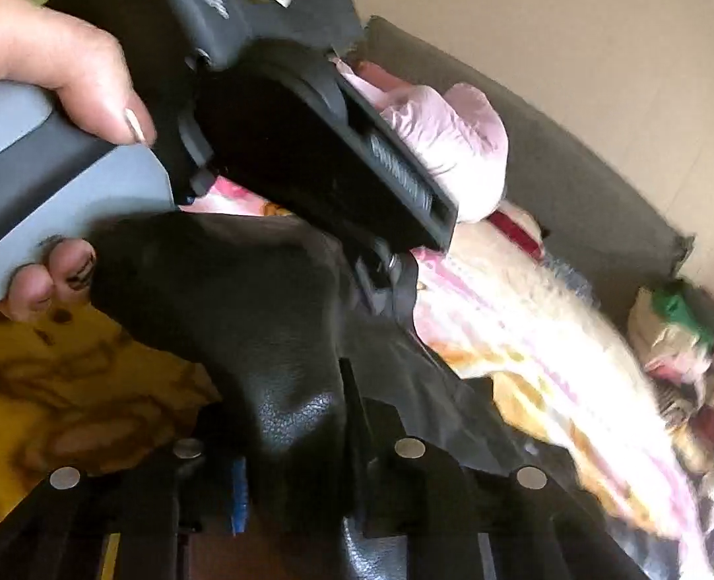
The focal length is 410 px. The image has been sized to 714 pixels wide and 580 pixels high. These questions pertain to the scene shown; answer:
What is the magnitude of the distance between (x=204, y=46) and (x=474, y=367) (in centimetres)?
42.4

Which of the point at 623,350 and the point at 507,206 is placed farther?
the point at 507,206

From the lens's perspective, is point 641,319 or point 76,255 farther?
point 641,319

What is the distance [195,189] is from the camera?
0.127 metres

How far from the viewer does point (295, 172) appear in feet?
0.391

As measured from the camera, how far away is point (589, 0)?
1.579 meters

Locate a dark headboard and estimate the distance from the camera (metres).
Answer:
[597,191], 1.732 metres

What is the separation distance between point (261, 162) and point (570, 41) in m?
2.410

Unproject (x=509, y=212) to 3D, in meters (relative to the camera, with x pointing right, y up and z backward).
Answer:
(0.682, 0.328, -1.680)

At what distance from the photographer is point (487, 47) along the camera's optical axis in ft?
6.249

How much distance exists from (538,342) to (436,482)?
2.238 ft

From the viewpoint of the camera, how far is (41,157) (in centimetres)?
8.3

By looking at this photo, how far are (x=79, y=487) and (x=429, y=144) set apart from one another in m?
0.926

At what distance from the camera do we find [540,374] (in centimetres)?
55.0

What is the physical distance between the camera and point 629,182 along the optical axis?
5.770 feet

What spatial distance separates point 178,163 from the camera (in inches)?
4.60

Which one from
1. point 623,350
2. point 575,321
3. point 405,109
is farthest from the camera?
point 623,350

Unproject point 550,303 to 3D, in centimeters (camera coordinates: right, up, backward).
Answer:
(58.6, -4.5, -112.8)

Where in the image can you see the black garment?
(288,396)
